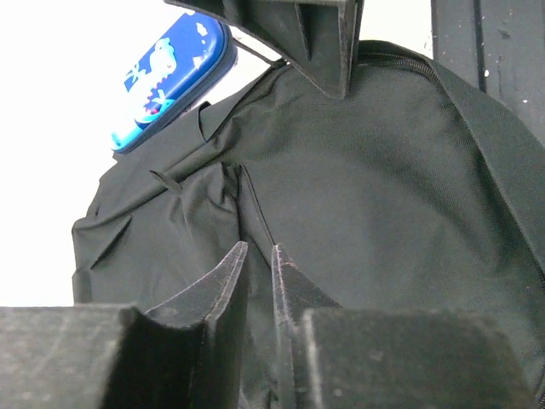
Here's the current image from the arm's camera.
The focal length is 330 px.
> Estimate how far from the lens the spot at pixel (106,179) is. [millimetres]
379 mm
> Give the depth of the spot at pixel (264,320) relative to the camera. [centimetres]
25.3 cm
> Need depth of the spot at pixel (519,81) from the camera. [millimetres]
252 mm
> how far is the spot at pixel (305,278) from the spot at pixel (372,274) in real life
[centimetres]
15.3 cm
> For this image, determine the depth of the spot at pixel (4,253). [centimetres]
60.3 cm
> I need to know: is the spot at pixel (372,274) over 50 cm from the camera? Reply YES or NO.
NO
